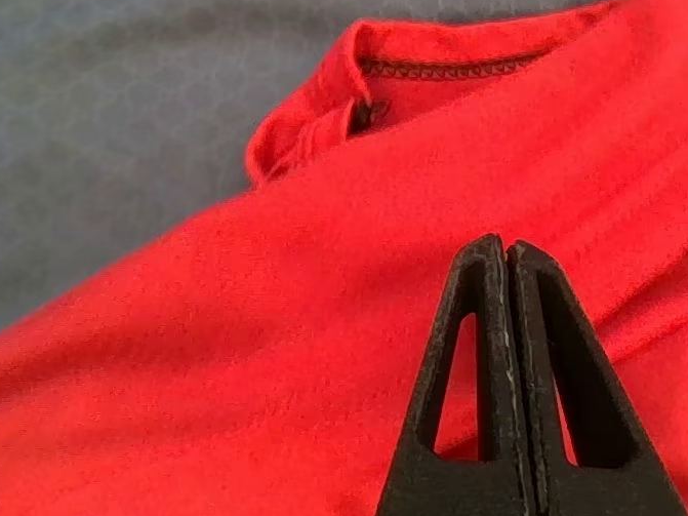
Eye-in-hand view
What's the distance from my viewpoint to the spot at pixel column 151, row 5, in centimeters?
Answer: The z-distance from the camera to the spot at pixel column 151, row 5 is 16.1 centimeters.
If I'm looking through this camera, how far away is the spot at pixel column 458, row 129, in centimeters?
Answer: In this image, the depth of the spot at pixel column 458, row 129 is roughly 14.4 centimeters.
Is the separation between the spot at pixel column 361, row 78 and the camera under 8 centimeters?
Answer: no
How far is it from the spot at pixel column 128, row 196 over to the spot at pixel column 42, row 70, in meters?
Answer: The spot at pixel column 42, row 70 lies at a distance from the spot at pixel column 128, row 196 of about 0.033 meters.
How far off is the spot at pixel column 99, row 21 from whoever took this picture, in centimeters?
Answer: The camera sees the spot at pixel column 99, row 21 at a depth of 16.1 centimeters.
